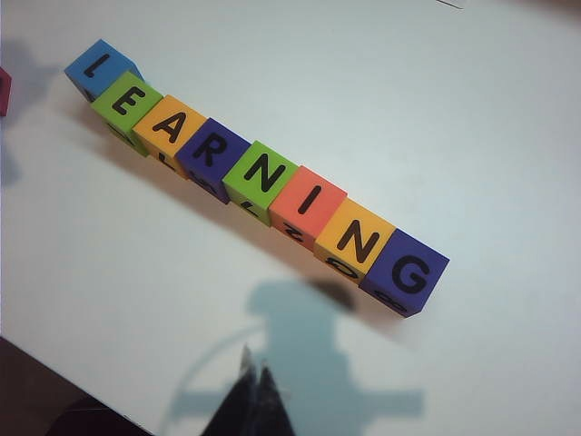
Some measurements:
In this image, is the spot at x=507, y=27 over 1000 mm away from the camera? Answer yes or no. No.
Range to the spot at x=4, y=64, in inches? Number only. 18.8
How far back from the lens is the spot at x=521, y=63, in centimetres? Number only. 46.6
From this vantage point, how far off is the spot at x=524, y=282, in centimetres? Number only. 38.3
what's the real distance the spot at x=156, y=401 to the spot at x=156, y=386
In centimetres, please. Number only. 1.2
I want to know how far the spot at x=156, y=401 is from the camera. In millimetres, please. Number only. 353
